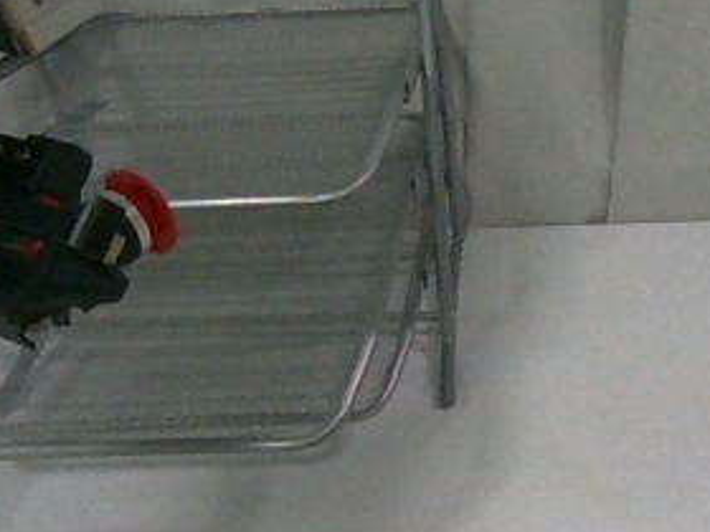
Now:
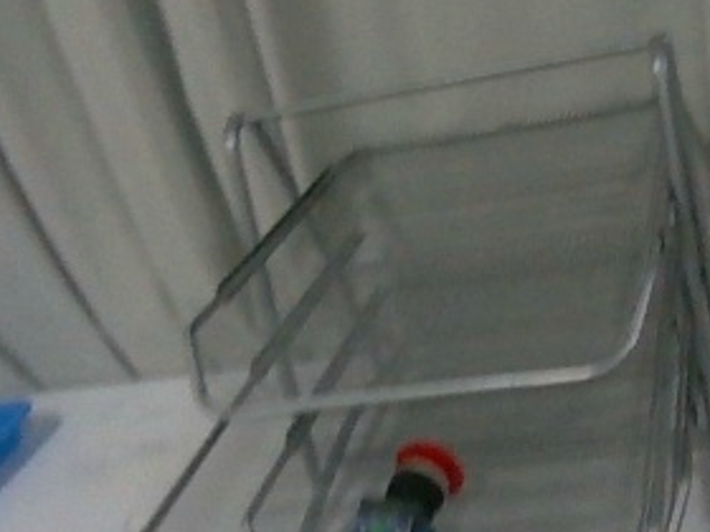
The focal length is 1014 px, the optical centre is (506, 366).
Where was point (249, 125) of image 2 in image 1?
out of view
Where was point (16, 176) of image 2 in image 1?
out of view
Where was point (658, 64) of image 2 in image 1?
out of view
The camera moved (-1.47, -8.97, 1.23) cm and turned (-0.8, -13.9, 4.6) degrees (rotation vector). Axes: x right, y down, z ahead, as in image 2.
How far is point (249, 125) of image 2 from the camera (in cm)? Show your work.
In image 1: out of view, so can't triangulate
Depth by eye: about 71.5 cm
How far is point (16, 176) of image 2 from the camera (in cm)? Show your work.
In image 1: out of view, so can't triangulate
Depth by eye: about 82.4 cm
